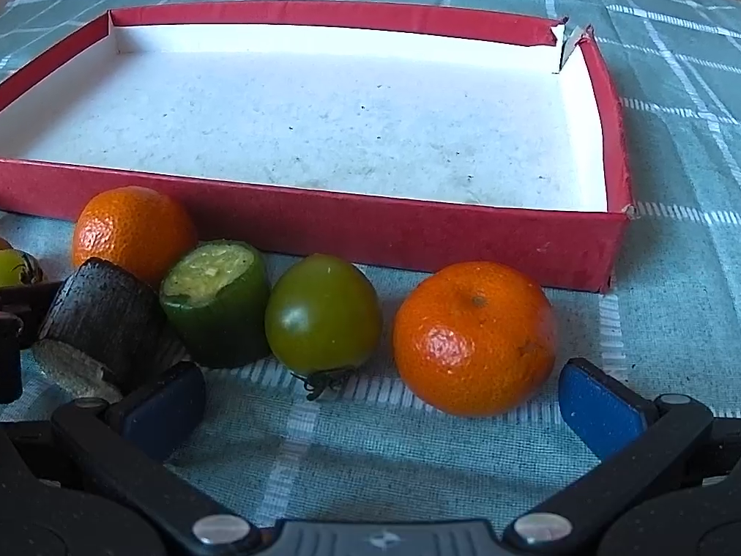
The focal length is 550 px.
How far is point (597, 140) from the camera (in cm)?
23.1
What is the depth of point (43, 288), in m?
0.140
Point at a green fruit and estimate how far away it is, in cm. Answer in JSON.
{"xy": [215, 292], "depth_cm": 14.2}
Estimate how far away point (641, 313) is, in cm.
17.4
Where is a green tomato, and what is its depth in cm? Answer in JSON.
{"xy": [321, 322], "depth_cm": 14.0}
